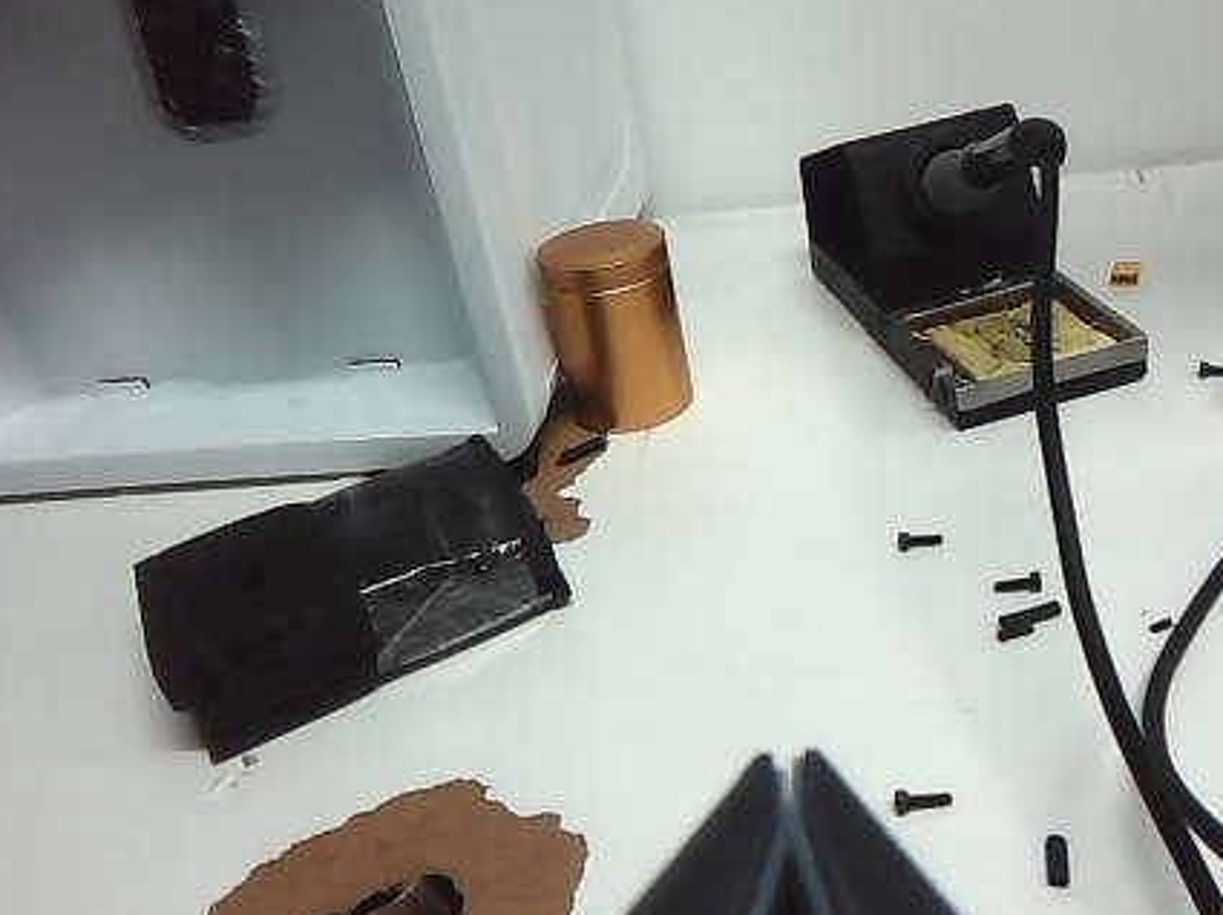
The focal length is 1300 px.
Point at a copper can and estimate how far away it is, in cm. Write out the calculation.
Position in the image: (611, 303)
Opposite edges: (595, 223), (633, 429)
Apparent size = sqrt((633 - 595)**2 + (429 - 223)**2) = 209 px
Physical size ~ 7.5 cm
Distance = focal length * physical size / apparent size = 1300 * 7.5 / 209 = 46.7 cm
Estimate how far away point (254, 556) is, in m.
0.375
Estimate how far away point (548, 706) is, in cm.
35.3
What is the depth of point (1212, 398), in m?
0.436
